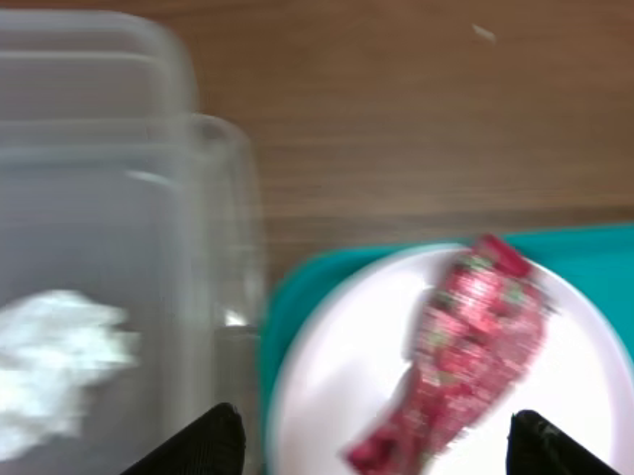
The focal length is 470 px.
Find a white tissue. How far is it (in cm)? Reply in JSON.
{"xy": [36, 368], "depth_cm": 18.9}
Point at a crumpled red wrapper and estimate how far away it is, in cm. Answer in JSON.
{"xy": [471, 355], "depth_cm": 22.7}
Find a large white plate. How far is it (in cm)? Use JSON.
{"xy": [594, 391], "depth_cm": 24.9}
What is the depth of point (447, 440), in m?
0.224
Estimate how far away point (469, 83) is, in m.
0.285
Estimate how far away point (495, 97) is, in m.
0.285
